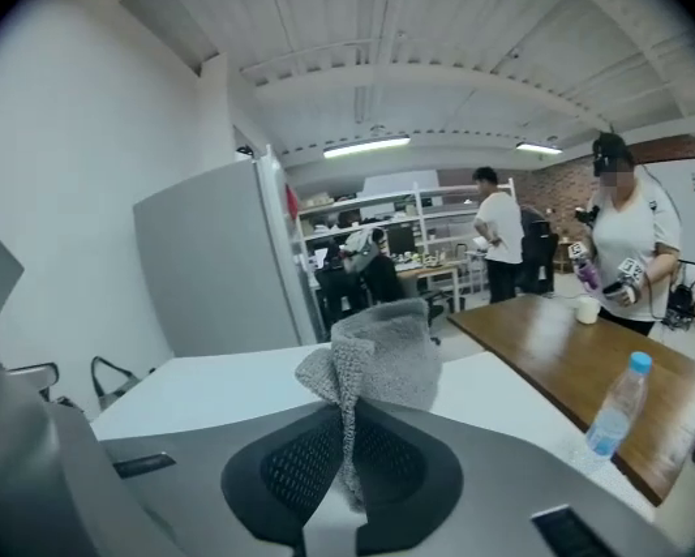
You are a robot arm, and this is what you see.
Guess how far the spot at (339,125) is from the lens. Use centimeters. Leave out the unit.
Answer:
269.8
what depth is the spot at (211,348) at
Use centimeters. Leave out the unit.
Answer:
62.9
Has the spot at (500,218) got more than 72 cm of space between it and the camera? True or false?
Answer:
True
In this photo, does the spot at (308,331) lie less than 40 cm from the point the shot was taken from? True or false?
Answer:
False
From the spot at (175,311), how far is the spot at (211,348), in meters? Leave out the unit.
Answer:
0.197
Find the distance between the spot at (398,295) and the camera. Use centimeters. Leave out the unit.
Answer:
157.0
